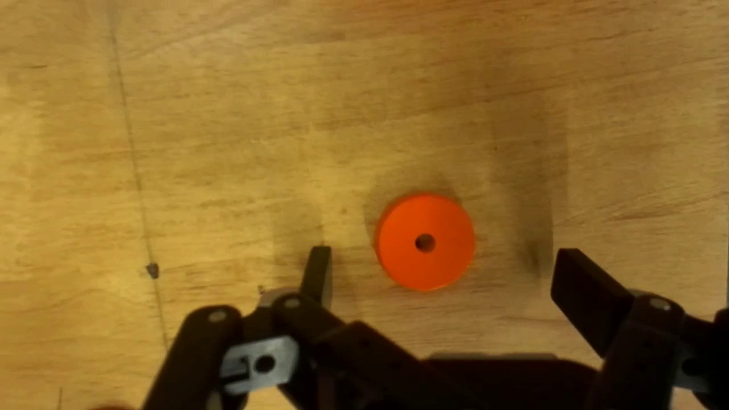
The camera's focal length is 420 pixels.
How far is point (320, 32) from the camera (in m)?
0.151
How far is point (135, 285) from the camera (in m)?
0.162
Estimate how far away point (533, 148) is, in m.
0.160
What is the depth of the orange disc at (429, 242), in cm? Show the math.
True span ≈ 3.6 cm
Edge pixels: (375, 242), (474, 242)
Span in the image = 474 - 375 = 99 px
Depth = focal length × true span / span in the image = 420 × 3.6 / 99 = 15.3 cm
